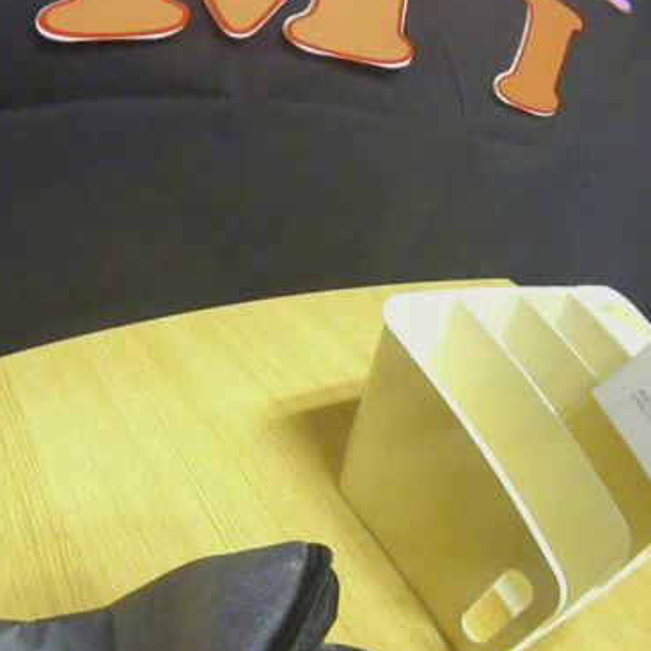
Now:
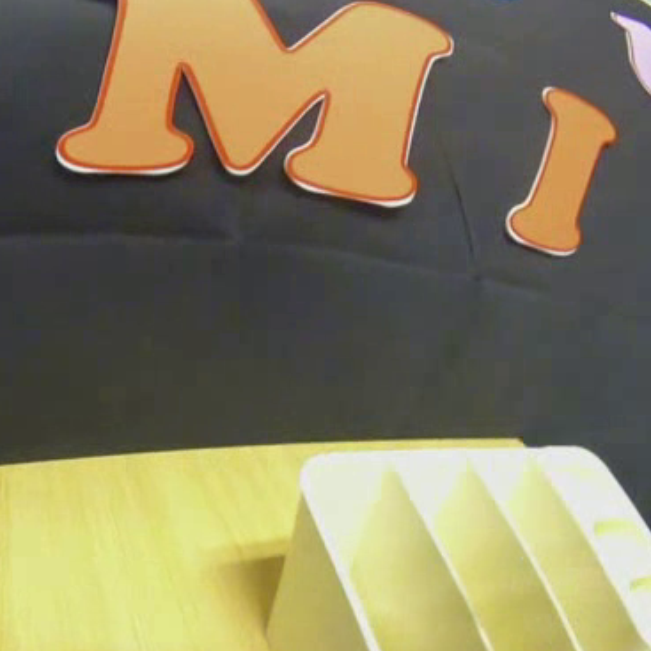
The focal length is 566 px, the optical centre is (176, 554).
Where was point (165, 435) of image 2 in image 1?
[168, 305]
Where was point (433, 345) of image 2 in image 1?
[431, 197]
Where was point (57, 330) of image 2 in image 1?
[46, 204]
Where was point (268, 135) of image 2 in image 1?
[266, 2]
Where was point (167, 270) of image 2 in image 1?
[163, 130]
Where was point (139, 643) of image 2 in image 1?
[213, 526]
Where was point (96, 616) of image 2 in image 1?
[158, 505]
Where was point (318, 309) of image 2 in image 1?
[319, 164]
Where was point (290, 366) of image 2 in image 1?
[292, 222]
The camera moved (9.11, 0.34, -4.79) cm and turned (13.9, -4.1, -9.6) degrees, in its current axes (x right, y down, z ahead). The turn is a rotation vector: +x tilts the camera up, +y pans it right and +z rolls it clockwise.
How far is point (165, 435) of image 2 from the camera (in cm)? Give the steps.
Same point in image 1: (168, 305)
Lens distortion: too large to triangulate
Estimated depth ≈ 70.1 cm
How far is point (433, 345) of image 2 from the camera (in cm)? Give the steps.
Same point in image 1: (431, 197)
Lens distortion: too large to triangulate
Estimated depth ≈ 64.7 cm
